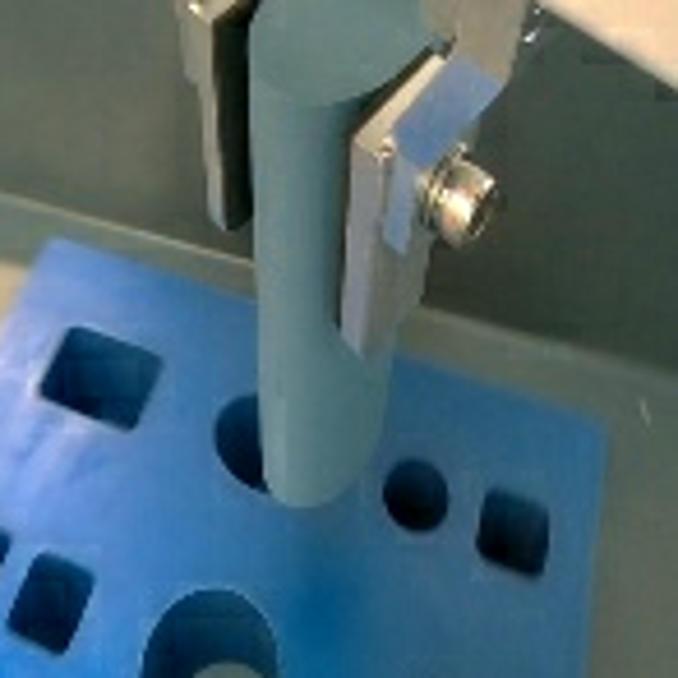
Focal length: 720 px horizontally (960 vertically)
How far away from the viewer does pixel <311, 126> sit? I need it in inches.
4.6 in

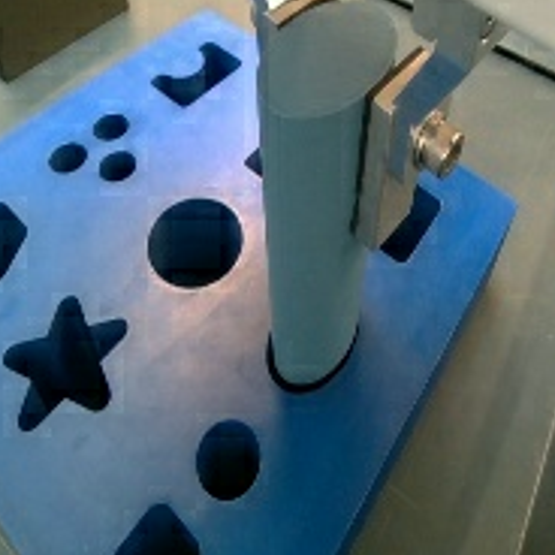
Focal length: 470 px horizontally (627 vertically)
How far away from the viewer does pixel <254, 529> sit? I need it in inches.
6.2 in

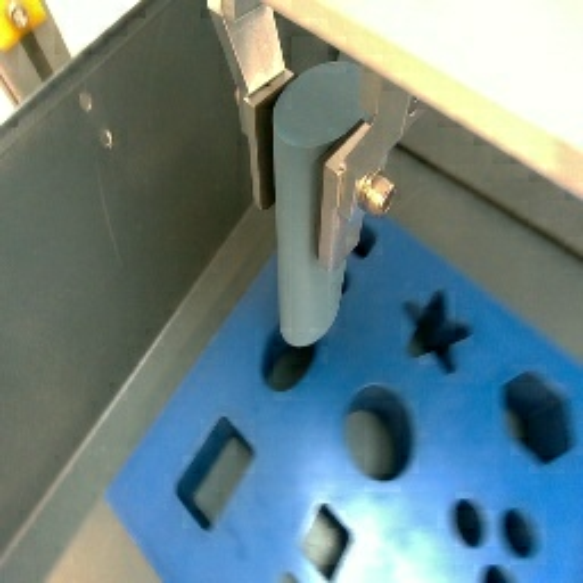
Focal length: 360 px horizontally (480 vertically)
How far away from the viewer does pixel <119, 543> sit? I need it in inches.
9.4 in

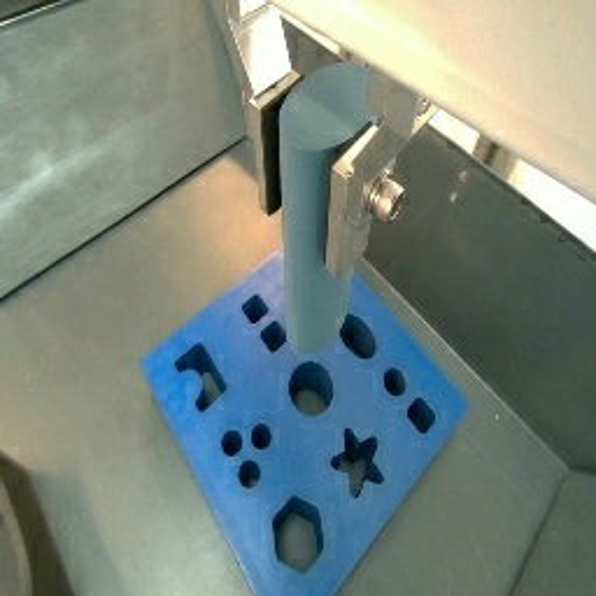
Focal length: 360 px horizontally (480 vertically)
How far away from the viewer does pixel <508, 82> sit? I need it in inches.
2.4 in

